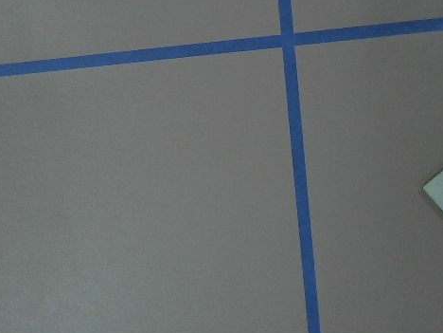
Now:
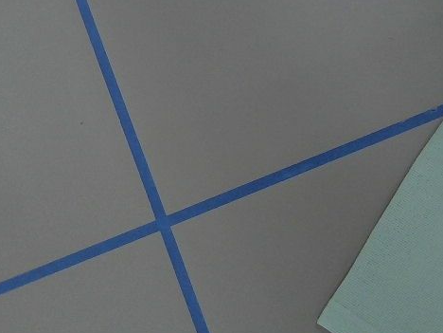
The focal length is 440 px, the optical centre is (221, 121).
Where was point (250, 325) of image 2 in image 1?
[350, 171]
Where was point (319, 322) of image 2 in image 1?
[426, 188]
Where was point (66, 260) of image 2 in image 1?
[172, 51]
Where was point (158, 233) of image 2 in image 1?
[280, 49]
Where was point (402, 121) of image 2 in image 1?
out of view
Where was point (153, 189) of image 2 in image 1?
[287, 0]
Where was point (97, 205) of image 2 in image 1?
[219, 0]
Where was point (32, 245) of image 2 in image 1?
[139, 25]
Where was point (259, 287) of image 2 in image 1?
[372, 136]
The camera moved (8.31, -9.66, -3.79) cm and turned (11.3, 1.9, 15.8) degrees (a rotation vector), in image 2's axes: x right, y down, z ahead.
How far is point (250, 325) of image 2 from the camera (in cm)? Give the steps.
Match in image 1: (350, 171)
Lens distortion: small
Without the rotation = (350, 171) rotated by (-11.3, -1.9, -15.8) degrees = (360, 223)
Shift in x = 360 - 250 = 110 px
Pixels from centre = 360 - 221 = 139 px
Depth = (focal length × move right - pixels from centre × move ahead) / shift = (440 × 8.31 - 139 × (-3.79)) / 110 = (3656.4 - (-526.81)) / 110 = 4183.21 / 110 = 38.0 cm
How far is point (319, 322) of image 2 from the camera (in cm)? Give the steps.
Match in image 1: (426, 188)
Lens distortion: small
Without the rotation = (426, 188) rotated by (-11.3, -1.9, -15.8) degrees = (439, 219)
Shift in x = 439 - 319 = 120 px
Pixels from centre = 439 - 221 = 218 px
Depth = (focal length × move right - pixels from centre × move ahead) / shift = (440 × 8.31 - 218 × (-3.79)) / 120 = (3656.4 - (-826.22)) / 120 = 4482.62 / 120 = 37.4 cm
